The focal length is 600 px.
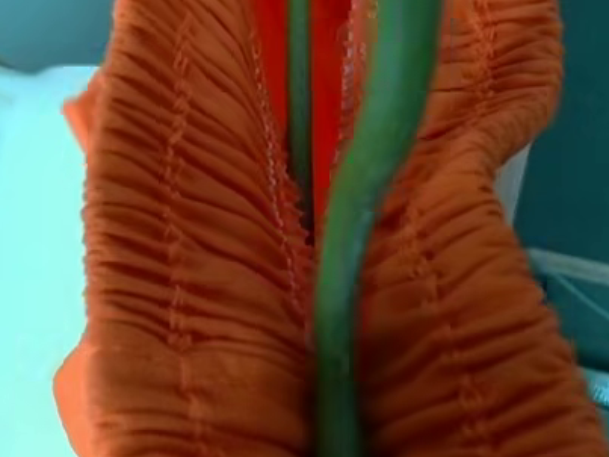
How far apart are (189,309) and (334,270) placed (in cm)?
2.4

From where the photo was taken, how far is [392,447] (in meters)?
0.086

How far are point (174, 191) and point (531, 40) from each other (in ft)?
0.245

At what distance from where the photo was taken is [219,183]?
0.108m

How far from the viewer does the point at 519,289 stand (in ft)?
0.306

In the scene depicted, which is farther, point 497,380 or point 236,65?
point 236,65

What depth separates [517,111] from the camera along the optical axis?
11.4 cm

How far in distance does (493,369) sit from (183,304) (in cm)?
4.8

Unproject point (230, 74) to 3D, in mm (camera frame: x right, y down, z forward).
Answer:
(-14, -30, 116)

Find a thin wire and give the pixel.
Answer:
(355, 244)

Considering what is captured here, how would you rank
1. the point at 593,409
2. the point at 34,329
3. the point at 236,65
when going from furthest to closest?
the point at 34,329, the point at 236,65, the point at 593,409

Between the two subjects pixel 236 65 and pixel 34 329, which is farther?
pixel 34 329

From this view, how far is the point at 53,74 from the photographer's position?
0.402m

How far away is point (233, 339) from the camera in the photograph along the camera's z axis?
0.094 meters

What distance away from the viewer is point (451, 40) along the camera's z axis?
11.7 cm

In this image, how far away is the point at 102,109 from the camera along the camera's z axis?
0.336 ft

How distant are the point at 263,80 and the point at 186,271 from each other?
1.80 inches

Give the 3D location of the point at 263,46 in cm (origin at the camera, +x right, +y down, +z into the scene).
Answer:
(-0.9, -4.1, 13.5)
